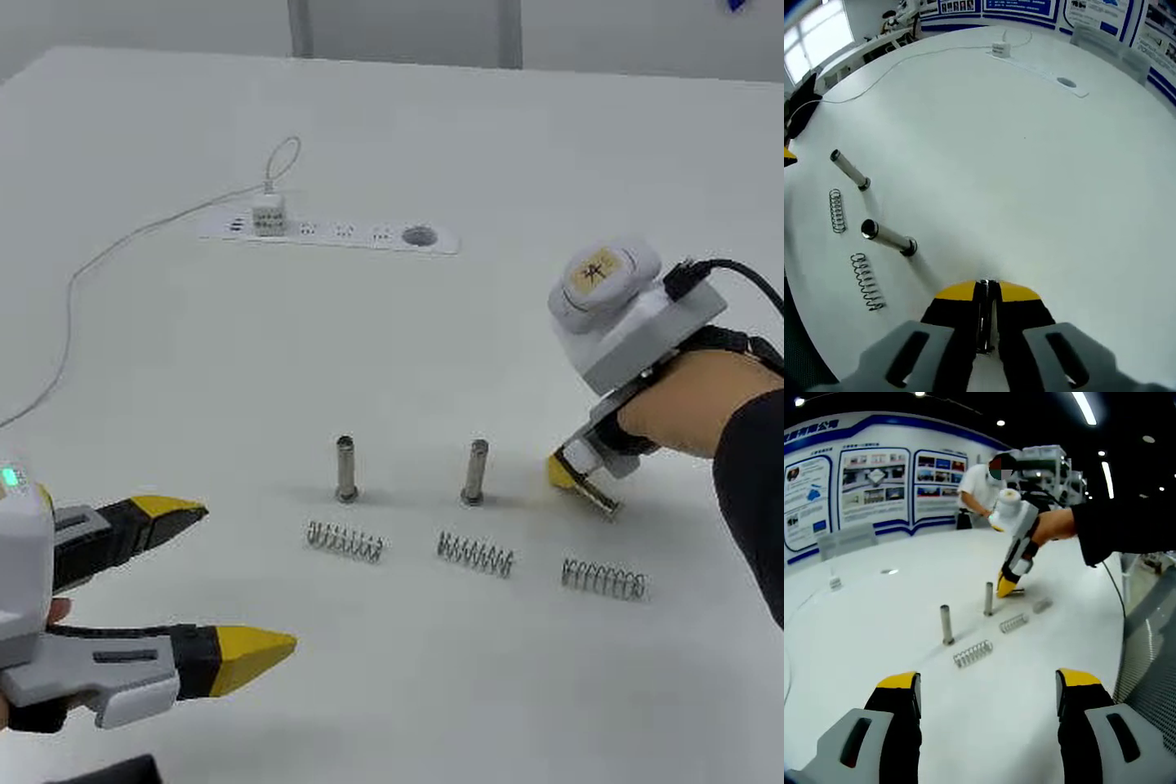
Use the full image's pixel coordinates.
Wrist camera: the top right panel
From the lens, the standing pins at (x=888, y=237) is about 0.095 m away.
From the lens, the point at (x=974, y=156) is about 0.170 m away.
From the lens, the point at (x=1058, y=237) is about 0.132 m away.
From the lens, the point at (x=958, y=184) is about 0.157 m away.
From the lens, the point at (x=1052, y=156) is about 0.169 m away.
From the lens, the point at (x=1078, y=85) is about 0.252 m away.
